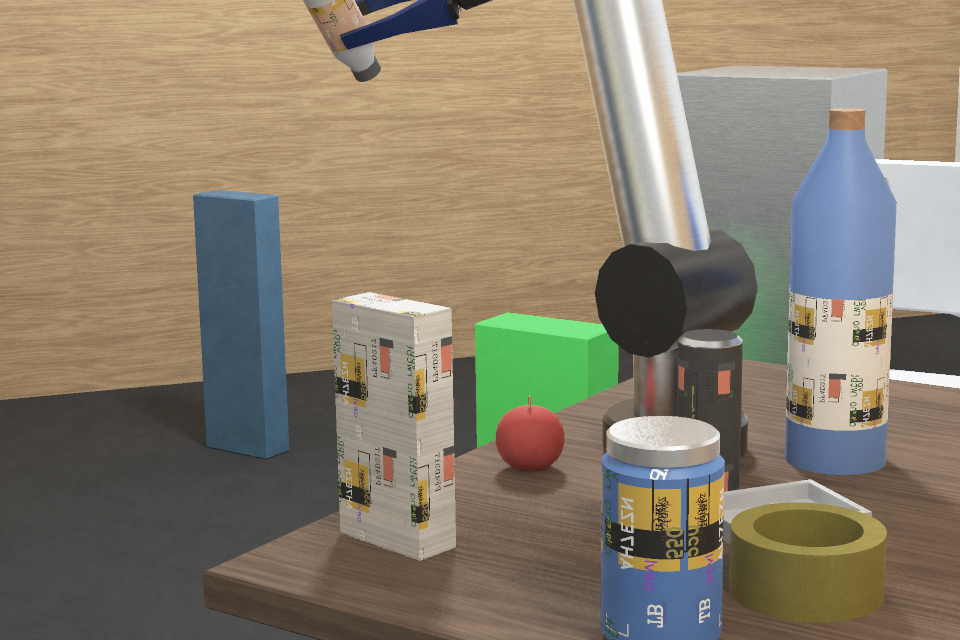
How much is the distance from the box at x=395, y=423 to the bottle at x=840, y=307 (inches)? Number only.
16.2
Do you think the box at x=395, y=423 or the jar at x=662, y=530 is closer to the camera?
jar
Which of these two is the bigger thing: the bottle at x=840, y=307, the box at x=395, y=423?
bottle
